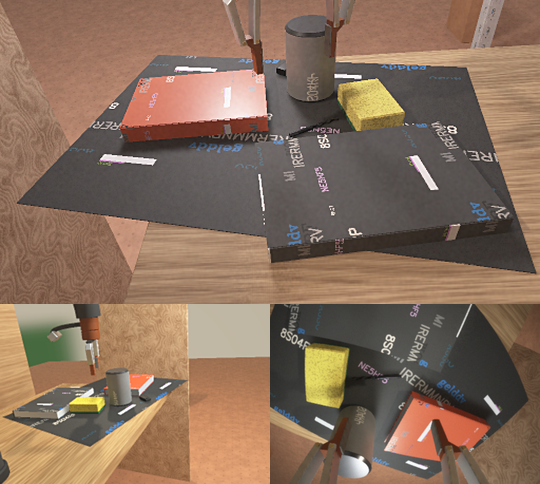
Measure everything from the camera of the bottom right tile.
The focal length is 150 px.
Left or right: which way must the jaws travel to line up with the book at (419, 423)?
[A] right
[B] left
A

How much does the wrist need to advance for the fingertips to be even with the can at (357, 442)?
10 millimeters

What about the sponge at (325, 373), within 70 millimeters of the jaw tips?
[A] Yes
[B] No
B

gripper to the drill bit at (378, 377): go left or go right?
[A] left
[B] right
A

am i left of the can at (357, 442)
[A] No
[B] Yes
A

What is the projected distance from the fingertips to the drill bit at (378, 377) along the approach direction?
[A] 163 millimeters
[B] 94 millimeters
[C] 283 millimeters
B

